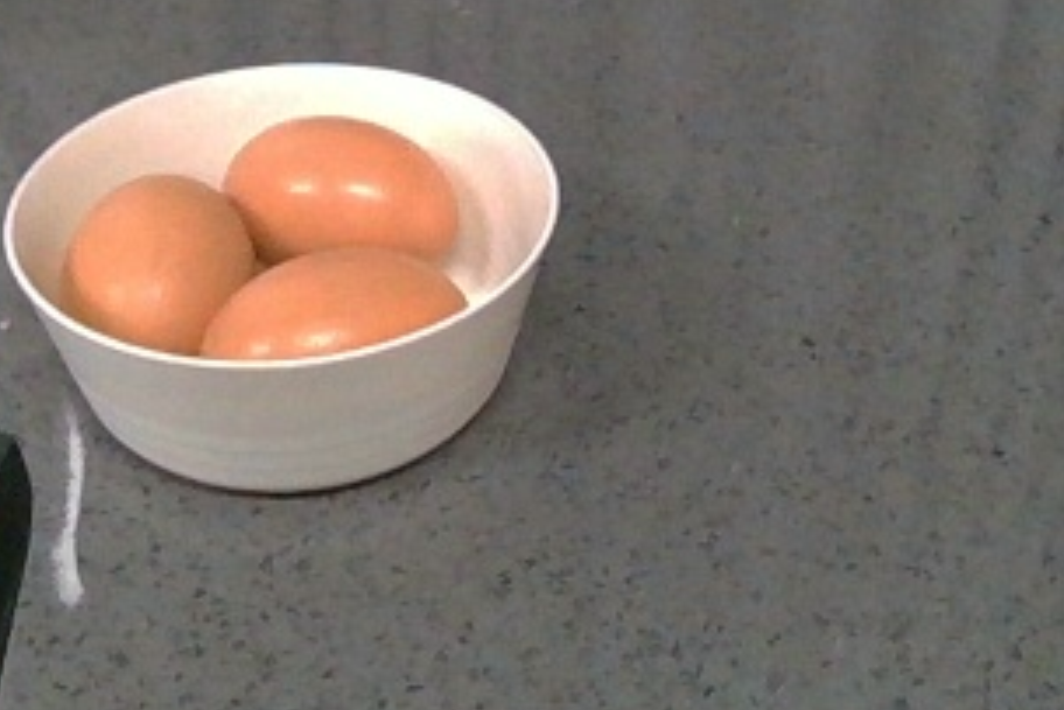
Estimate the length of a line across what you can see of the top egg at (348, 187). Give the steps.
Real size ~ 5.1 cm
Edges: (225, 190), (449, 185)
Size in the image = sqrt((449 - 225)**2 + (190 - 185)**2) = 224 px
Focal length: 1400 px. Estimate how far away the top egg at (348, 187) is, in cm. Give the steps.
Distance = focal length * real size / size in the image = 1400 * 5.1 / 224 = 31.9 cm
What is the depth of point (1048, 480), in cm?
28.7
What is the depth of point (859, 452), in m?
0.295
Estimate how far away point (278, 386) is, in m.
0.254
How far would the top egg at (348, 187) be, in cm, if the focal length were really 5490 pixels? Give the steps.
Distance = focal length * real size / size in the image = 5490 * 5.1 / 224 = 125.0 cm
